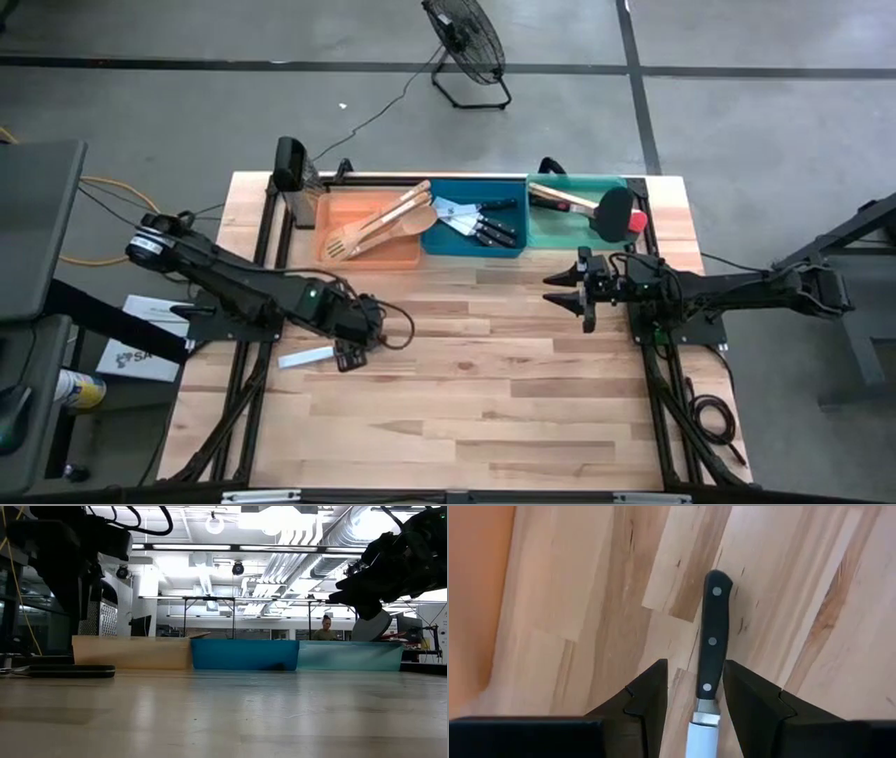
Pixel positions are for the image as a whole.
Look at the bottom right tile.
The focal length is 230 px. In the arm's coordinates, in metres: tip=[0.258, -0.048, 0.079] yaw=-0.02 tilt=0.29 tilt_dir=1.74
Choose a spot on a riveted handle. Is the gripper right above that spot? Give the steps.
Riveted handle: pixel (710, 639)
Where the gripper would land: (692, 651)
Gap right in the picture ~ 0.015 m
Gap up in the picture ~ 0.011 m
Picture right, in the arm's axes = (cos(yaw), sin(yaw)) = (cos(-0.02), sin(-0.02)) = (1.000, -0.020)
Picture up, in the arm's axes = (-sin(yaw), cos(yaw)) = (0.020, 1.000)
Move = gap right * picture right + gap up * picture up = 0.015 * (1.000, -0.020) + 0.011 * (0.020, 1.000) = (0.015, 0.011) m
New position = tip + move = (0.258, -0.048) + (0.015, 0.011) = (0.273, -0.037) m
Length of the move = sqrt(0.015**2 + 0.011**2) = 0.019 m
Lined up (within 0.02 m)? 0.019 < 0.02, so yes
